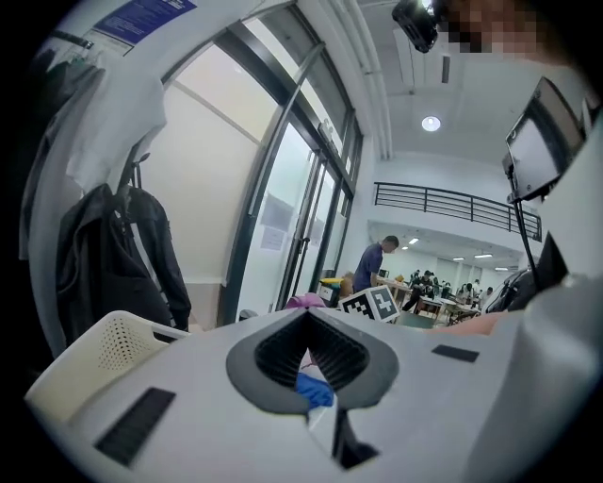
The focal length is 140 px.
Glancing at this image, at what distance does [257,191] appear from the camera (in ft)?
3.574

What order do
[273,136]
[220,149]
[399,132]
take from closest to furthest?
[220,149] < [273,136] < [399,132]

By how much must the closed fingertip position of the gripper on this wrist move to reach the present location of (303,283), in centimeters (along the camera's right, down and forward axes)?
(0.0, 64.2, 204.4)

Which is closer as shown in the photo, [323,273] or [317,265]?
[317,265]

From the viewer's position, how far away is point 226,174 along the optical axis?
91.7 centimetres

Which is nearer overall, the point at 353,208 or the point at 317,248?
the point at 317,248

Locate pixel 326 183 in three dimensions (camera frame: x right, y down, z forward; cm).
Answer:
(36.2, -86.9, 213.5)

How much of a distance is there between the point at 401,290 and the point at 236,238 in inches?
83.06

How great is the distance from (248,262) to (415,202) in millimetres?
4587

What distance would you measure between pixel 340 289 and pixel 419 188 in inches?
149.15

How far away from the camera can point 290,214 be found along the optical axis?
5.228 ft

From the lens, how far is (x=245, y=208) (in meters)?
1.071

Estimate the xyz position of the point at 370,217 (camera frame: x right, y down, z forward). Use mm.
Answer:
(1998, -635, 3971)

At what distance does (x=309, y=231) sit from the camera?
74.39 inches

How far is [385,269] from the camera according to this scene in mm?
4754

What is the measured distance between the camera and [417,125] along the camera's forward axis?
2.688 metres

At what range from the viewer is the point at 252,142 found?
3.375 ft

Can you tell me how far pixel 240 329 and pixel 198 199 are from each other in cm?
102.3

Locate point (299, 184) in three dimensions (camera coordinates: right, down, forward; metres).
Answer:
(-0.050, -0.640, 1.611)

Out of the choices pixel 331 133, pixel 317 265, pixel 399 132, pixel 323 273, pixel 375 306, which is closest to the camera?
pixel 375 306

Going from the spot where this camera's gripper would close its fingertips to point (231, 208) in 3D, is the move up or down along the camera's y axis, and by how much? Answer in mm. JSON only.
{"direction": "up", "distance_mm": 289}

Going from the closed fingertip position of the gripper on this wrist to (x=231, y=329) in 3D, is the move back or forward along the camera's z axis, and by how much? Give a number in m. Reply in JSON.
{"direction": "back", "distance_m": 0.039}

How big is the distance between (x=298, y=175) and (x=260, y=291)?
1.358m

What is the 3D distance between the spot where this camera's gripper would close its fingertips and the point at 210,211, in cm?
104.1

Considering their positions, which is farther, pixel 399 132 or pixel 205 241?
pixel 399 132

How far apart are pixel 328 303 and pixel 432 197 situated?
13.667 ft

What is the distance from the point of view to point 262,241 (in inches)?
52.31
